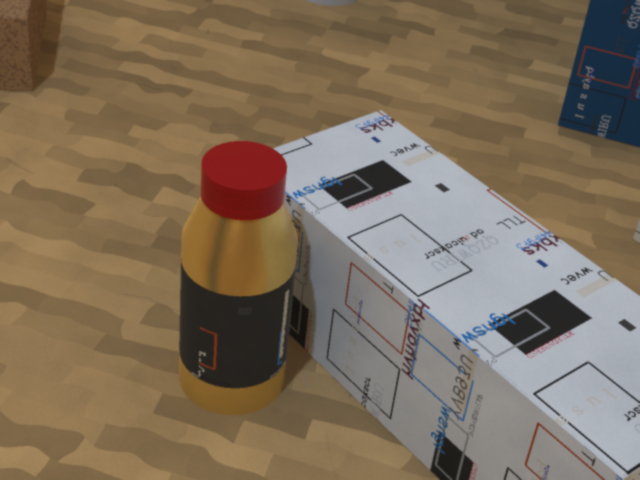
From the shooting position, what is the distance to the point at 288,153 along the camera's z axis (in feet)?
1.535

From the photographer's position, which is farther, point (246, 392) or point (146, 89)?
point (146, 89)

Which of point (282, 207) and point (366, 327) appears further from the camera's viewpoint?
point (366, 327)

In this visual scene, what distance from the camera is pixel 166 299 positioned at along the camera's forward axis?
495mm

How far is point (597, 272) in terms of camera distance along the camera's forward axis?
42.5cm

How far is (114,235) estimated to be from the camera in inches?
20.70

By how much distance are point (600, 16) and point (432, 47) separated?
0.129 m

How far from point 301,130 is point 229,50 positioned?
0.091 metres

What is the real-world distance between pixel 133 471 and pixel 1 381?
70 mm

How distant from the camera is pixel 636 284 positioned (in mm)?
532

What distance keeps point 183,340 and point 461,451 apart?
113mm

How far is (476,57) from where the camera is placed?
27.18 inches

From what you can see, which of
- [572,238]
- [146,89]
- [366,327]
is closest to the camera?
[366,327]

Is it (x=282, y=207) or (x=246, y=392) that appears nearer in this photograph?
(x=282, y=207)

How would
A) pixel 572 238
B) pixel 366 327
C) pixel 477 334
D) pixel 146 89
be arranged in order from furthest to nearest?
pixel 146 89 > pixel 572 238 > pixel 366 327 > pixel 477 334

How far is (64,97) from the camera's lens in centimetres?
61.4

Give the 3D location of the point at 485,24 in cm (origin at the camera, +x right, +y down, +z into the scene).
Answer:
(10.5, -13.7, 72.6)

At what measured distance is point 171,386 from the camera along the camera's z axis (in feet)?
1.491

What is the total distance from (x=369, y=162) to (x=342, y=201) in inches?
1.21

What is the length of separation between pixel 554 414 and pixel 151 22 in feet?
1.354

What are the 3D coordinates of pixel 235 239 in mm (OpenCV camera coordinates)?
(-29, 0, 397)

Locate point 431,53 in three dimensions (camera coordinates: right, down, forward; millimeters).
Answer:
(67, -113, 689)

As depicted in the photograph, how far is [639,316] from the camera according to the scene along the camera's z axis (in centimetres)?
40.7
